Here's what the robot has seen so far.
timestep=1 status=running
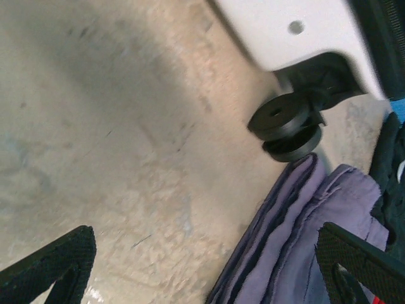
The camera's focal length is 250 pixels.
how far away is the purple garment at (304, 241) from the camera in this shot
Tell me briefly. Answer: Close to 9.3 inches.
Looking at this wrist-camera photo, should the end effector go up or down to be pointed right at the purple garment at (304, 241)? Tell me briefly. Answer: It has to go down to point at the purple garment at (304, 241).
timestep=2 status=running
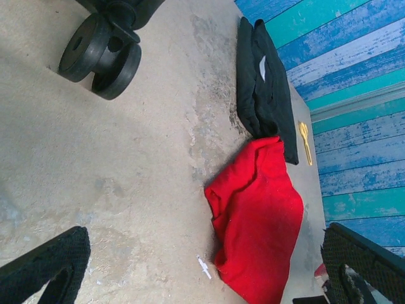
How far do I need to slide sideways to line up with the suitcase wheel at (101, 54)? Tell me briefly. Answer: 3.0 inches left, more or less.
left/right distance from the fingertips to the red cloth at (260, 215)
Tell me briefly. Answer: It's 3.4 inches right.
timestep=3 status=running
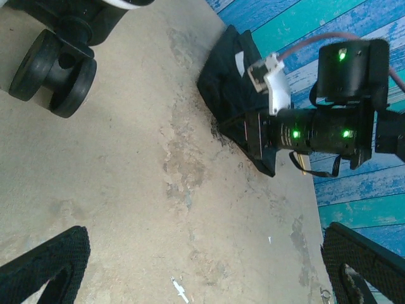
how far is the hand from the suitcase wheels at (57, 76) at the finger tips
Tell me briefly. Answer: About 6.8 inches from the suitcase wheels at (57, 76).
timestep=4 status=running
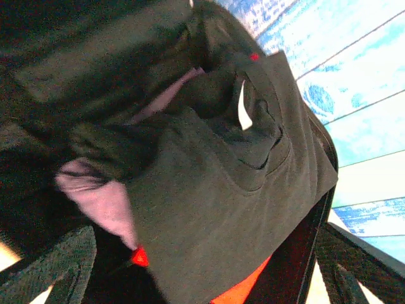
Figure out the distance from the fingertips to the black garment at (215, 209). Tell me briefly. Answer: It measures 3.6 inches.
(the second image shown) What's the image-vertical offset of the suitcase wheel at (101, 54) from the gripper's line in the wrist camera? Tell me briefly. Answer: Around 2.2 inches up, I think.
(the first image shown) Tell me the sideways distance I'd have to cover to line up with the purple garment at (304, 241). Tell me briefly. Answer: That's 3.8 inches right.
